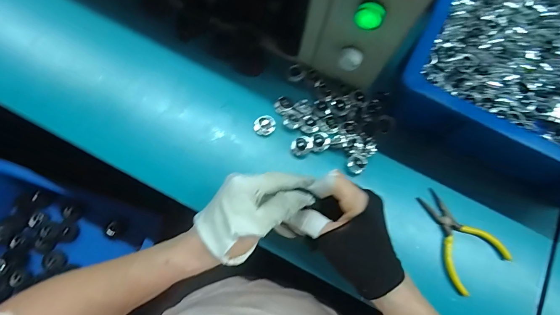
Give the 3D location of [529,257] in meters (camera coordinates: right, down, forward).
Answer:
(0.310, 0.124, 0.391)

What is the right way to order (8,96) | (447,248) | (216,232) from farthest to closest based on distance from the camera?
1. (8,96)
2. (447,248)
3. (216,232)

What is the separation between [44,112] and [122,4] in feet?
0.608

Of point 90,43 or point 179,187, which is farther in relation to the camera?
point 90,43

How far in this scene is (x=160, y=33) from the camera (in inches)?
17.78

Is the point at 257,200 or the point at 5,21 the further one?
the point at 5,21

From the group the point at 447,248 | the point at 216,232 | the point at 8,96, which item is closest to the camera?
the point at 216,232

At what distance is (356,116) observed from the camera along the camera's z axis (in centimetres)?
42.0

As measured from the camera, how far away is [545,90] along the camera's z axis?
43.0 centimetres

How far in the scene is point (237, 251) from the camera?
299mm

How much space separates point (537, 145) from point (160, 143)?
44.8 cm

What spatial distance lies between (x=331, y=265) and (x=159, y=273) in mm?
167

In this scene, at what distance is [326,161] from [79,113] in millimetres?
341

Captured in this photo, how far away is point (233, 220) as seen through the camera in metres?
0.281

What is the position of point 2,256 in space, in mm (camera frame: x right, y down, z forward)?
(-501, 179, 567)

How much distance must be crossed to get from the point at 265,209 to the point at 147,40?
31.6cm

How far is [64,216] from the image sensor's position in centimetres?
60.4

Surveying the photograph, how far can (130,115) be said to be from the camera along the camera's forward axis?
0.423 metres

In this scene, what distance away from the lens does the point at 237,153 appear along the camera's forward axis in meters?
0.409

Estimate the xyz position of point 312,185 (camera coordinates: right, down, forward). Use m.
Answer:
(0.033, 0.029, 0.324)

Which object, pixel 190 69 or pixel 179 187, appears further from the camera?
pixel 190 69

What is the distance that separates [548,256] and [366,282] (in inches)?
10.72

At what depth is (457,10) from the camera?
1.396ft
